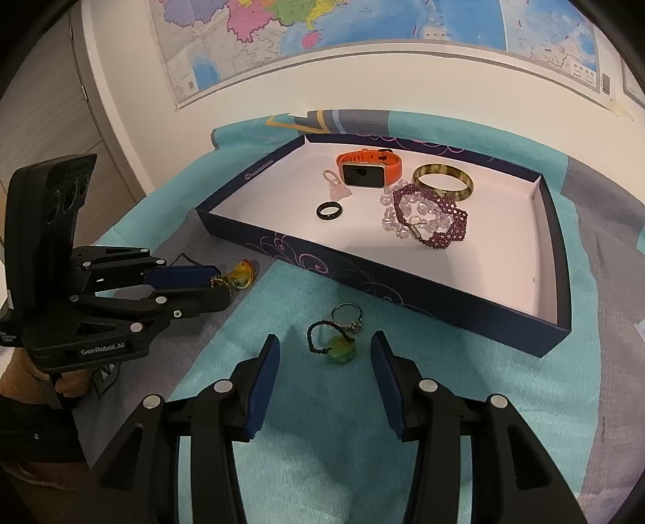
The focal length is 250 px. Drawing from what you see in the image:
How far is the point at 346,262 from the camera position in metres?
0.137

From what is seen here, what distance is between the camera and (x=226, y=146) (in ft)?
1.566

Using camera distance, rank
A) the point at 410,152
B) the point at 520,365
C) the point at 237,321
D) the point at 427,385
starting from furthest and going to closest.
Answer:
1. the point at 410,152
2. the point at 237,321
3. the point at 520,365
4. the point at 427,385

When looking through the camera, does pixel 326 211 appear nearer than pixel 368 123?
Yes

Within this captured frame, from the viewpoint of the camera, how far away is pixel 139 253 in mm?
153

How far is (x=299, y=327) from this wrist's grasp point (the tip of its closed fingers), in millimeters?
24

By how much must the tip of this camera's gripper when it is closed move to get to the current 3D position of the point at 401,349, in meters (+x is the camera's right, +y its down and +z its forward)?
(0.040, 0.001, -0.005)

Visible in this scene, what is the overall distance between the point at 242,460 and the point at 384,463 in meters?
0.072

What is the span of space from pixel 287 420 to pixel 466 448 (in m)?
0.091

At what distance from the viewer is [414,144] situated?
22.8 centimetres

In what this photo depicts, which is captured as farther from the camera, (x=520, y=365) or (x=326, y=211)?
(x=326, y=211)

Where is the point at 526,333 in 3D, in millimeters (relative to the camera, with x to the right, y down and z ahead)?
(103, 28, 92)

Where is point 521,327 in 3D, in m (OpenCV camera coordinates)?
(0.098, 0.024, 0.092)

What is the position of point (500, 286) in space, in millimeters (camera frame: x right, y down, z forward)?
(115, 5, 132)

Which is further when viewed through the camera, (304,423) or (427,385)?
(304,423)

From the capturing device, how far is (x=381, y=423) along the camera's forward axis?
102 millimetres

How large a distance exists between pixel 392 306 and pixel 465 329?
0.152ft

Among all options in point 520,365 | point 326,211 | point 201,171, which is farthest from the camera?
point 201,171

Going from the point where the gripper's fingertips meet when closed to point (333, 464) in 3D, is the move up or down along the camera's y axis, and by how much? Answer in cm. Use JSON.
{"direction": "down", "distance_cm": 5.0}

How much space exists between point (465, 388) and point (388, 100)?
0.356m

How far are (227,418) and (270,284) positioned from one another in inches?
4.53

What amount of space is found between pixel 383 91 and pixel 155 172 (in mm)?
1147

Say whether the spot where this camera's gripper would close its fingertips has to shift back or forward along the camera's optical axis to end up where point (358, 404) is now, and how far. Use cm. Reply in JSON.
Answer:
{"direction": "back", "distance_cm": 1.9}

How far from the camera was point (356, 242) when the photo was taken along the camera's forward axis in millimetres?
181

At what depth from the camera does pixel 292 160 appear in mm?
290

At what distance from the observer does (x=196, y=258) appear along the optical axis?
211 mm

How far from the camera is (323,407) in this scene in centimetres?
11.2
